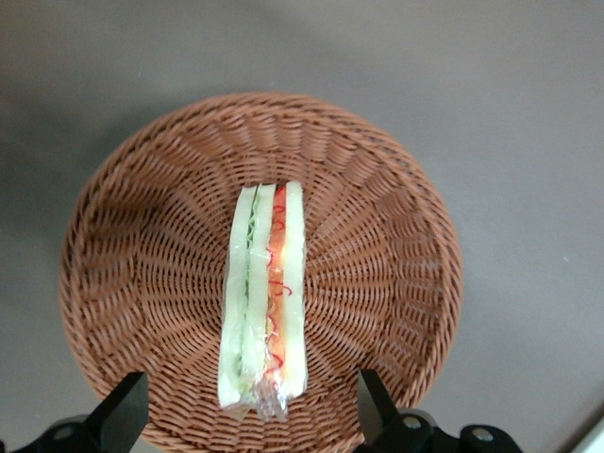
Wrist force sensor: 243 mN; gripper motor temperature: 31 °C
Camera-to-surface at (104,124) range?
292 millimetres
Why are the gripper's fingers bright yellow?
The gripper's fingers are not yellow; they are black.
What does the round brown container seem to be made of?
It seems to be made of woven wicker or a similar material.
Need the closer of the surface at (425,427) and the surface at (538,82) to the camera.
The surface at (425,427)
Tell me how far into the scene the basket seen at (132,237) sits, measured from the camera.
287 millimetres
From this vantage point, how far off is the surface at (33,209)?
299 millimetres
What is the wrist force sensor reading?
The wrist force sensor reads 243 mN.
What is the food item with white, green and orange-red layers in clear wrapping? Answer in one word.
Sandwich
